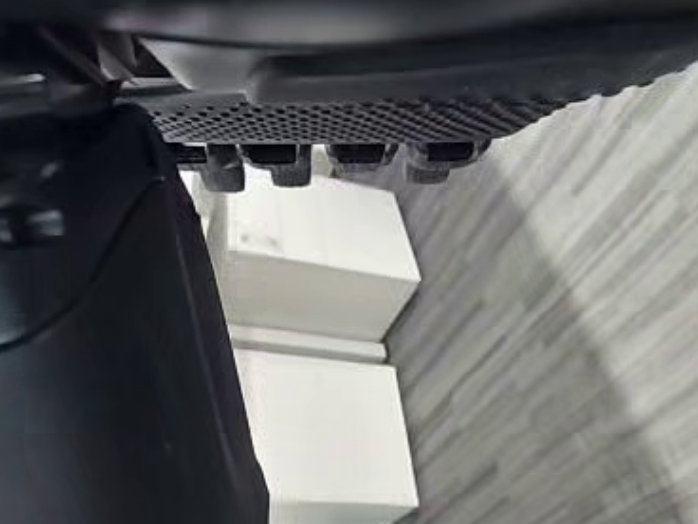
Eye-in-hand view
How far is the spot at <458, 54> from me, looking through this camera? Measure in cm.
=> About 7 centimetres.
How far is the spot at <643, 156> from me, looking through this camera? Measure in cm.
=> About 110 centimetres.
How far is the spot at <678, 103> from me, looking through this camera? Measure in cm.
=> About 106 centimetres.
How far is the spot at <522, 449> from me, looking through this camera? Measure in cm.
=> About 124 centimetres.
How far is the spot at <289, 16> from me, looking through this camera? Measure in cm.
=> About 6 centimetres.
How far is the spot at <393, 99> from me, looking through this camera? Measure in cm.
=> About 8 centimetres.
